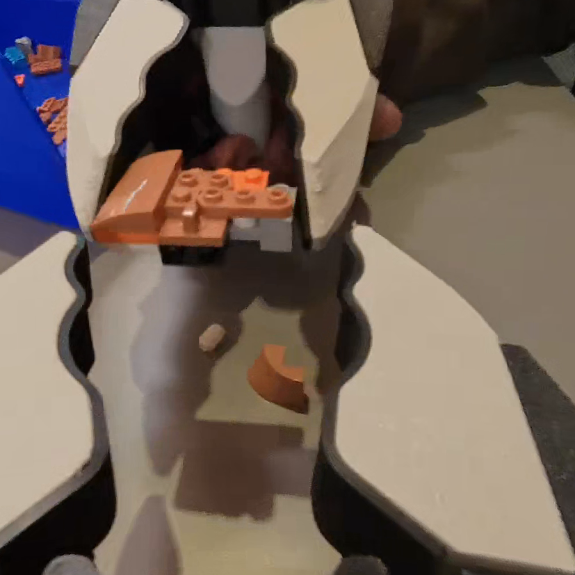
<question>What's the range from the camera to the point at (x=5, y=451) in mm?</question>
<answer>70 millimetres.</answer>
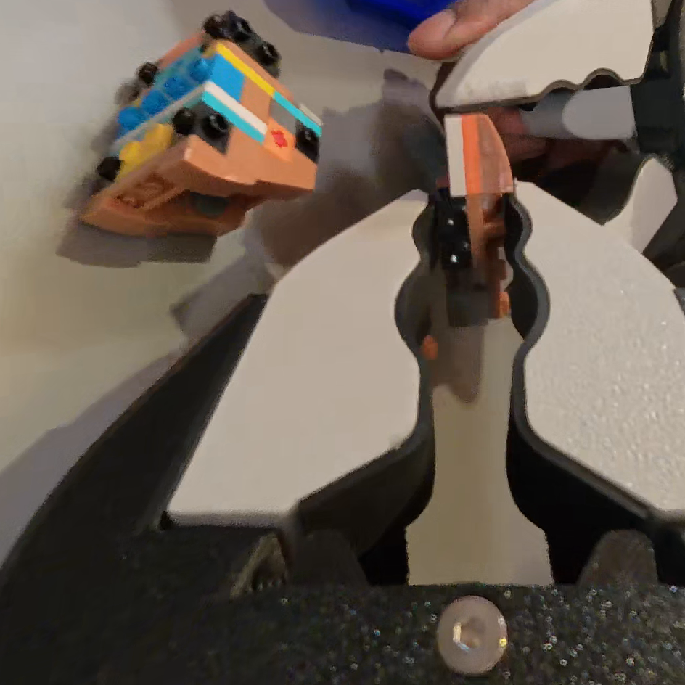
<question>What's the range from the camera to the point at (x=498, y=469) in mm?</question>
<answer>244 millimetres.</answer>
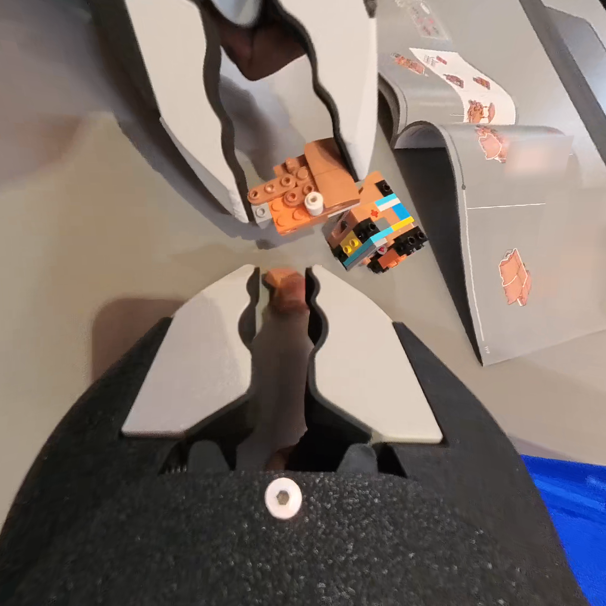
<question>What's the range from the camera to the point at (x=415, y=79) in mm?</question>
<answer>231 millimetres.</answer>
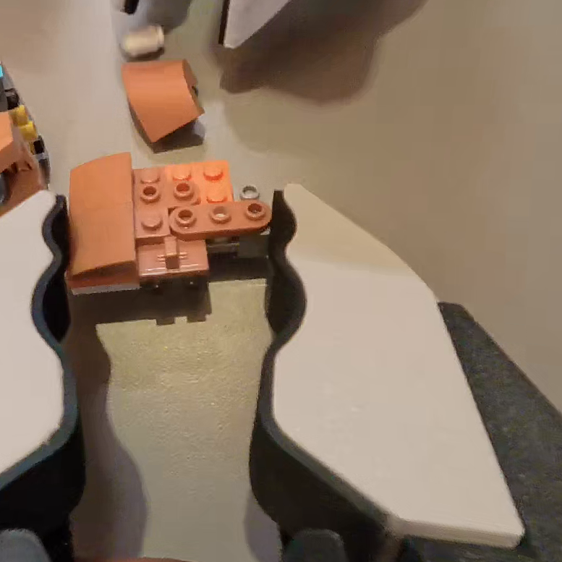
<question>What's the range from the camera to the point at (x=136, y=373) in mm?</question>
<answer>144 millimetres.</answer>
